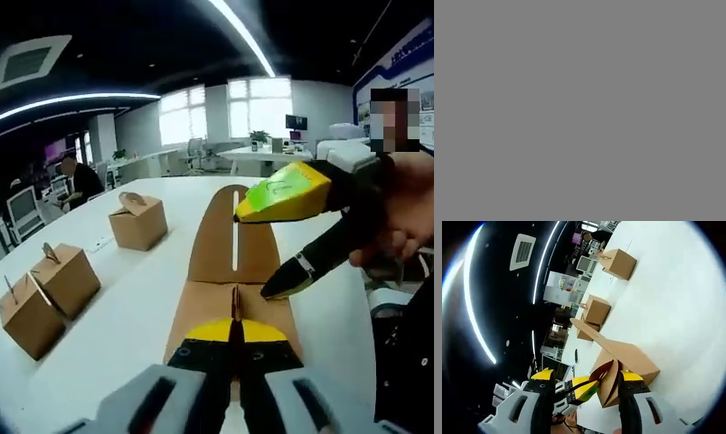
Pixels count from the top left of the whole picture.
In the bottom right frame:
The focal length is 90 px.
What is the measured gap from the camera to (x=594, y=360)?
0.388 m

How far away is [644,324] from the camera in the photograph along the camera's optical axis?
0.615ft

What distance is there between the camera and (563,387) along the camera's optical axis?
0.527ft

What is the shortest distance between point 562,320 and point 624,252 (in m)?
5.468

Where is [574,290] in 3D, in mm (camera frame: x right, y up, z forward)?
(-422, 1344, 3137)

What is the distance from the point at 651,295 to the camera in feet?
0.578

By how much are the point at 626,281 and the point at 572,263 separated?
2601 mm

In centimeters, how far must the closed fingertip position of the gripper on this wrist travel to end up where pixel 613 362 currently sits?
3.1

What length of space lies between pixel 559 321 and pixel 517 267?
413.0 cm

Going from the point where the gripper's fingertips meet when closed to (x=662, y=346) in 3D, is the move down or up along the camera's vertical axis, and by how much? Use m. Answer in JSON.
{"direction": "up", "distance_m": 0.022}

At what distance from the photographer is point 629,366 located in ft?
0.346

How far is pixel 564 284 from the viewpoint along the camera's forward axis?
358.9cm

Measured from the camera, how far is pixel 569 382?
0.164m

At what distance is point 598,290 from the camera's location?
58.8 centimetres

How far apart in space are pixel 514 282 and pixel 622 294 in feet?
9.050

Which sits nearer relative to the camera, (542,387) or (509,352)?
(542,387)

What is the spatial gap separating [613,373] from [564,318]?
553.1cm

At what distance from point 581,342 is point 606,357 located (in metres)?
0.529

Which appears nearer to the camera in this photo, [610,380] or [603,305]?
[610,380]

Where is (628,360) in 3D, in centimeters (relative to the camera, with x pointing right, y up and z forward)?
(6.2, -4.7, 12.1)

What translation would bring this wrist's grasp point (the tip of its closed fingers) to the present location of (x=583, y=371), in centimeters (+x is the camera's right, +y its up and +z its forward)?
(-3.0, -18.6, 35.9)

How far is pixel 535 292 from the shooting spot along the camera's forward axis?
138.91 inches

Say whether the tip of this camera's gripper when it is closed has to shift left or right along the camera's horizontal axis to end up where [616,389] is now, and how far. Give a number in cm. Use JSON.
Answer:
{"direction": "right", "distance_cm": 3.2}

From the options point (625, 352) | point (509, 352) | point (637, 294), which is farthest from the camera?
point (509, 352)

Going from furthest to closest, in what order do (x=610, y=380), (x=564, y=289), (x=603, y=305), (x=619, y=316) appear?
(x=564, y=289) > (x=603, y=305) > (x=619, y=316) > (x=610, y=380)

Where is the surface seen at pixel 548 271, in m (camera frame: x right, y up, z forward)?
(-2.019, 2.994, 4.031)
